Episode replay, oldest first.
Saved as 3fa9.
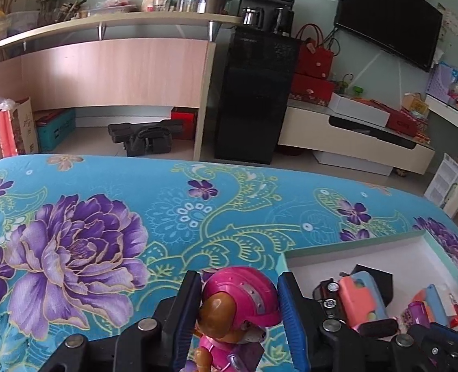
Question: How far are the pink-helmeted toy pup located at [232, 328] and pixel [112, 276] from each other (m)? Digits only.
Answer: 0.185

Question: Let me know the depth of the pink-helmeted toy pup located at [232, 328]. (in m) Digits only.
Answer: 0.093

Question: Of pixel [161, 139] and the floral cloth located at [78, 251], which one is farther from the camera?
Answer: pixel [161, 139]

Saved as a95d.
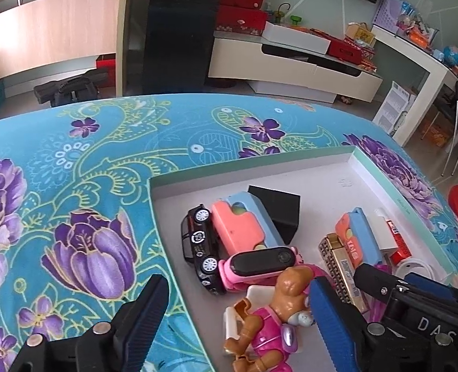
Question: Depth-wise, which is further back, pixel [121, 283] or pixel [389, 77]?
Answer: pixel [389, 77]

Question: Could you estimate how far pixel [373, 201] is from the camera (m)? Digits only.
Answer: 0.299

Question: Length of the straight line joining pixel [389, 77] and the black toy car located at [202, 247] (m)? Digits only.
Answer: 2.488

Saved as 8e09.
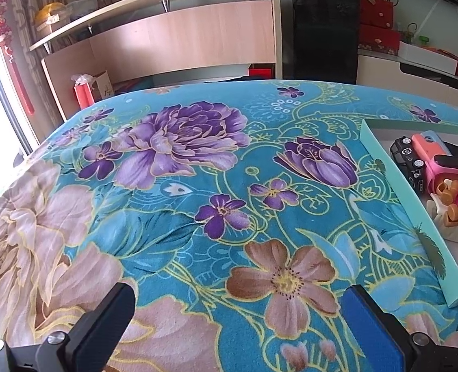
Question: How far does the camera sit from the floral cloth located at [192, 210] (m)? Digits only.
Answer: 0.218

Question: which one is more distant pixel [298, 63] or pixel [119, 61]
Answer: pixel [119, 61]

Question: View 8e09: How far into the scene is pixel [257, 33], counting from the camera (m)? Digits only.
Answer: 1.236

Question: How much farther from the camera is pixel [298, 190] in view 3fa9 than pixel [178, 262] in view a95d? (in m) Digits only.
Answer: 0.204

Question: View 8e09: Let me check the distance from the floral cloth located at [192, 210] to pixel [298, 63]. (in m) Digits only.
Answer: 1.227

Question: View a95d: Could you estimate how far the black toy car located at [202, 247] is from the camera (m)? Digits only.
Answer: 0.177

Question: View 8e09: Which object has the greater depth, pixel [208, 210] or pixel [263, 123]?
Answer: pixel [263, 123]

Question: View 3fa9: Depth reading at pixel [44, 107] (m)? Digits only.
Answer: 1.220

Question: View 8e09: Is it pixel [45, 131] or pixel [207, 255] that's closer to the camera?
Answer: pixel [207, 255]

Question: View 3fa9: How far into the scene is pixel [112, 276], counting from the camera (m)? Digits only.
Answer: 0.227

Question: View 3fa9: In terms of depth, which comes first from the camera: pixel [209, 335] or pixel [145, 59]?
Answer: pixel [209, 335]

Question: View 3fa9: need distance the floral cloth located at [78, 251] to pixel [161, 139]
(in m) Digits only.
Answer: 1.042

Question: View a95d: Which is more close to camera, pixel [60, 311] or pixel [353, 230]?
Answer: pixel [60, 311]

